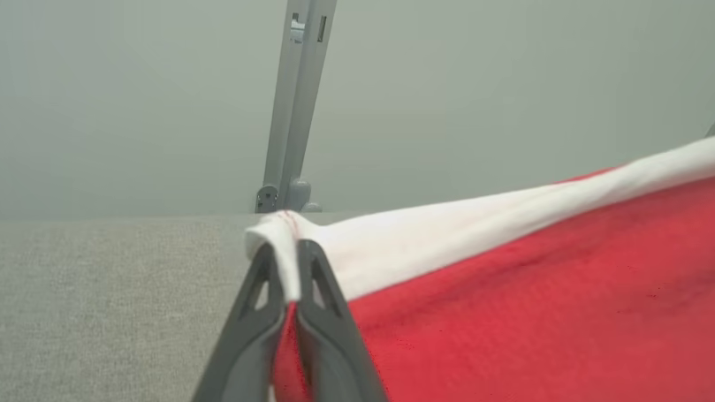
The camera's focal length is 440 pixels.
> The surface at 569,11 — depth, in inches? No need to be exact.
31
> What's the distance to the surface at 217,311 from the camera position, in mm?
269
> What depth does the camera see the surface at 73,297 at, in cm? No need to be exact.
25
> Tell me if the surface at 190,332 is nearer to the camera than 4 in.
no
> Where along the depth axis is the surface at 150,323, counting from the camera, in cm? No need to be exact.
24
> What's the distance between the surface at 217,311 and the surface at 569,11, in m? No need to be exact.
0.78
